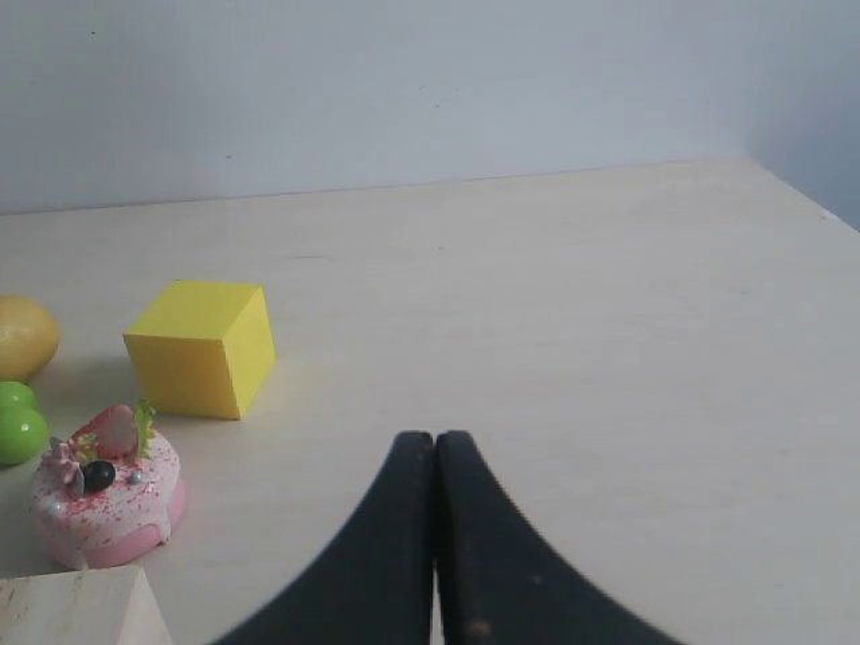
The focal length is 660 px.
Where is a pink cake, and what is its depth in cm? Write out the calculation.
Location: (109, 489)
Endpoints: (75, 433), (138, 555)
Span in pixels = √((138 − 75)² + (555 − 433)²) = 137 px
Real span ≈ 6.3 cm
Depth = focal length × real span / span in pixels = 660 × 6.3 / 137 = 30.4 cm
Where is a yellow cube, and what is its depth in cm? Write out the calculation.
Location: (202, 346)
Endpoints: (126, 343), (275, 354)
Span in pixels = √((275 − 126)² + (354 − 343)²) = 149 px
Real span ≈ 8.9 cm
Depth = focal length × real span / span in pixels = 660 × 8.9 / 149 = 39.4 cm
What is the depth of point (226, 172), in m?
0.659
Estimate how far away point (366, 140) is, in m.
0.657
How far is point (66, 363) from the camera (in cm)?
44.2
